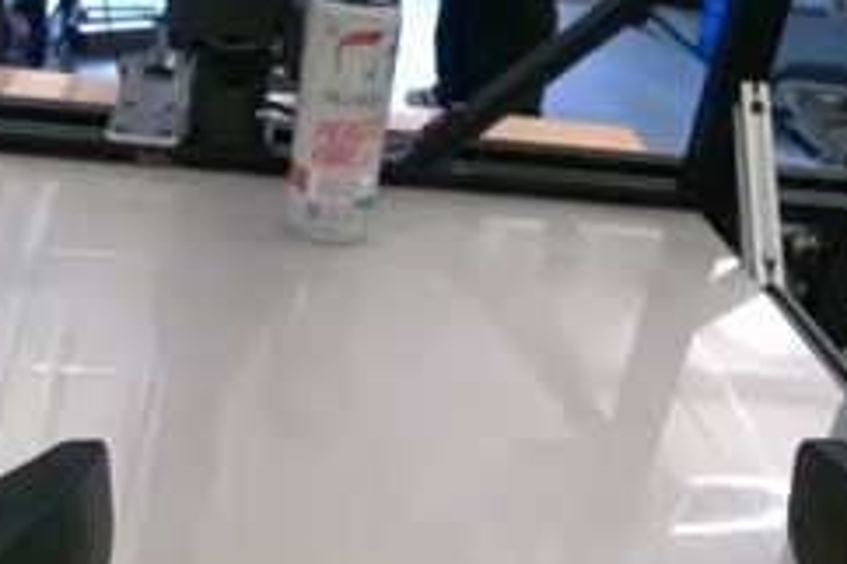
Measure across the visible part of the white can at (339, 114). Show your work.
True size ~ 5.6 cm
Edges: (300, 109), (387, 120)
Size in the image = sqrt((387 - 300)**2 + (120 - 109)**2) = 88 px
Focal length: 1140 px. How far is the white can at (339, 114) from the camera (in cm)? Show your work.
Distance from the camera = focal length * true size / size in the image = 1140 * 5.6 / 88 = 72.5 cm
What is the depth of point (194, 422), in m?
0.557
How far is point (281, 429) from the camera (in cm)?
56.2
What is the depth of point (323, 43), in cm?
69.6
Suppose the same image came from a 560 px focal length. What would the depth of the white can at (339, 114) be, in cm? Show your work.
Distance from the camera = focal length * true size / size in the image = 560 * 5.6 / 88 = 35.6 cm
